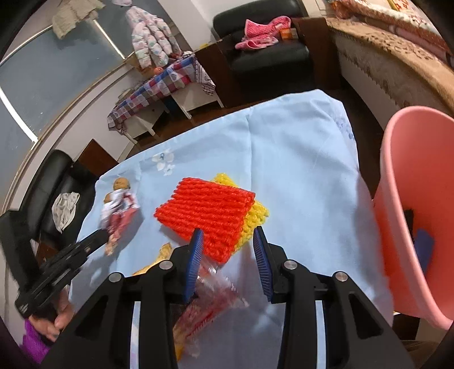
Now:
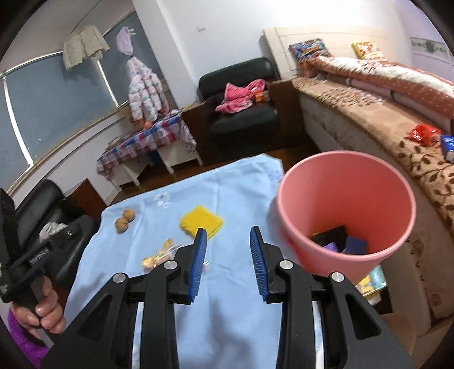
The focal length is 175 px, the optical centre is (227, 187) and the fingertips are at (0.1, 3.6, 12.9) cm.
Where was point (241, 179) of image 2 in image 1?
[292, 127]
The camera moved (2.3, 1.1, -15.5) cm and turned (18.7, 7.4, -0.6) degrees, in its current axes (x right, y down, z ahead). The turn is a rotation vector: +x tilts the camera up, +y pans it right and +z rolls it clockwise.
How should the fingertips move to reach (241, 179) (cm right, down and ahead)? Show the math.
Same point in image 1: (292, 127)
Lens distortion: too large to triangulate
Depth by eye: about 36.6 cm
Right of the camera = (x - centre x) * depth / focal length = (241 - 227) * 36.6 / 175 = 2.9 cm
Down from the camera = (y - centre y) * depth / focal length = (179 - 187) * 36.6 / 175 = -1.7 cm
From the fingertips = (right, down, depth) - fingertips = (2.9, -1.7, 36.6) - (0.1, 3.6, 12.9) = (2.8, -5.3, 23.7) cm
Would closing now pinch that exact spot? no
